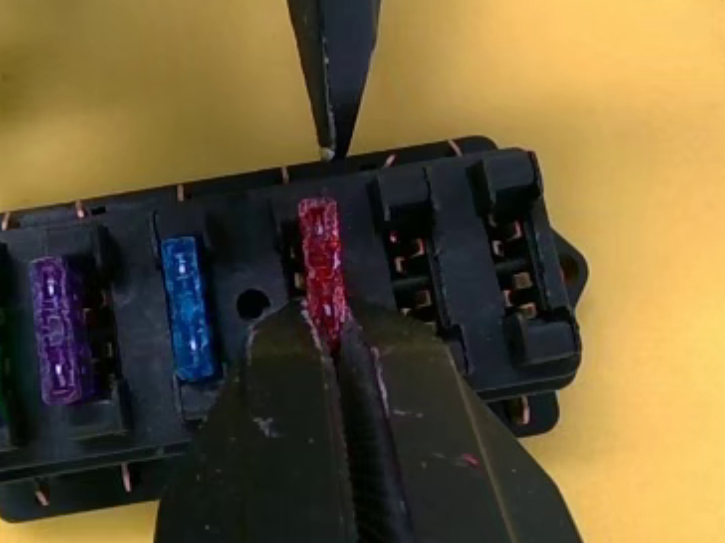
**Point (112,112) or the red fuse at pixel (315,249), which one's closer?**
the red fuse at pixel (315,249)

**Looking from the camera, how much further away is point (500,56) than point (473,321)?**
1.0 inches

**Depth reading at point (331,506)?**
2.4 inches

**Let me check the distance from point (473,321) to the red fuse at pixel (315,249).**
1.1 inches

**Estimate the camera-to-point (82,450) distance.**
4.4 inches

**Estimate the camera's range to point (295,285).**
4.7 inches

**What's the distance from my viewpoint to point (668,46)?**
5.9 inches

